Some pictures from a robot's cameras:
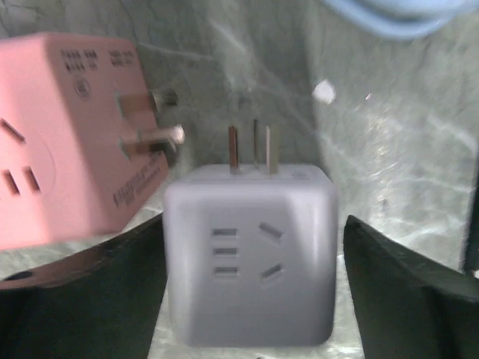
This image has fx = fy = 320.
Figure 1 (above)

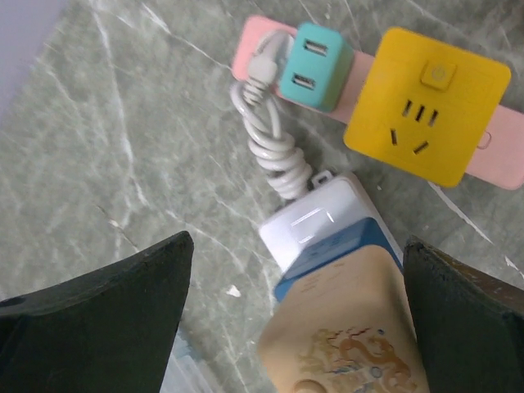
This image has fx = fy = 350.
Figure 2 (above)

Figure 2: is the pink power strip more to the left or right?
right
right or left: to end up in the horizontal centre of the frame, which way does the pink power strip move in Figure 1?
right
